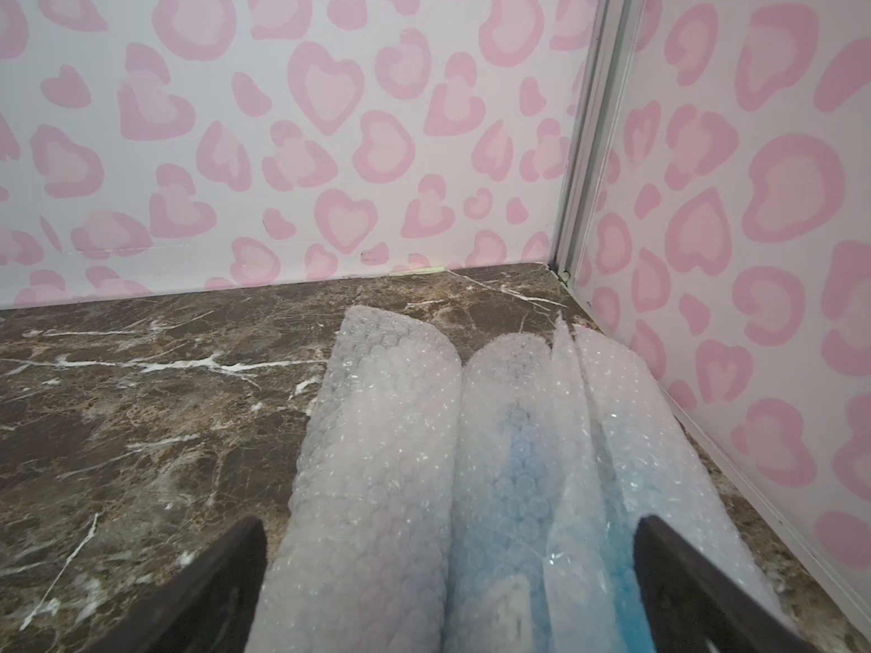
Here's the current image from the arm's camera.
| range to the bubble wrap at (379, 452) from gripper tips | 9.2cm |
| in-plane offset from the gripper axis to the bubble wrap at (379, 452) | 3.4cm to the left, 4.4cm down |
